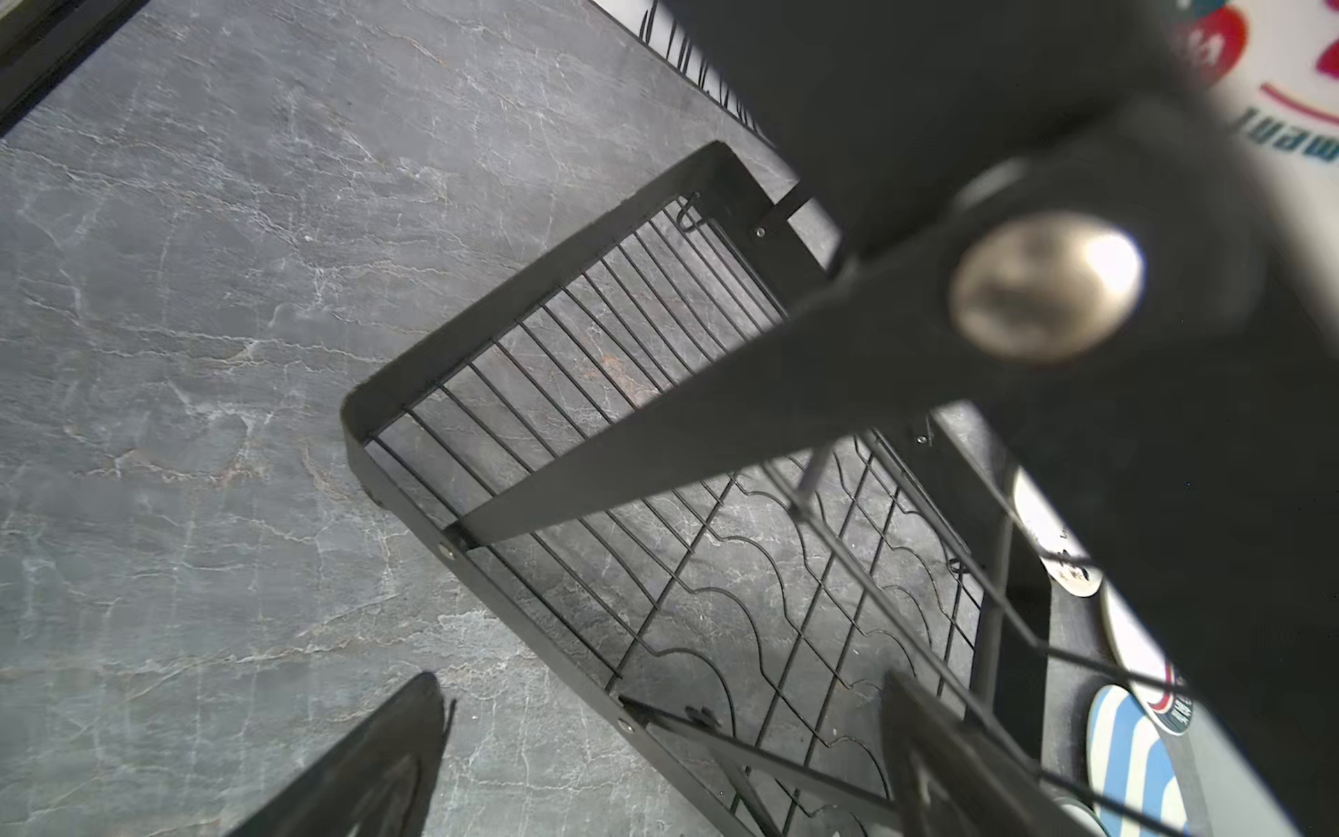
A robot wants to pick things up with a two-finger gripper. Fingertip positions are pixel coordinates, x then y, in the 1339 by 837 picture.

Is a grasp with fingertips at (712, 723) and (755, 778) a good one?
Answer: No

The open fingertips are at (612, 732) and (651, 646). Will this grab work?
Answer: No

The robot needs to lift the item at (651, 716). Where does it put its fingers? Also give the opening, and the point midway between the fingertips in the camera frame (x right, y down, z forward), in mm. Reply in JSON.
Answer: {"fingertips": [[716, 785], [732, 710]], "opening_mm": 31, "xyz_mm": [30, 150, 234]}

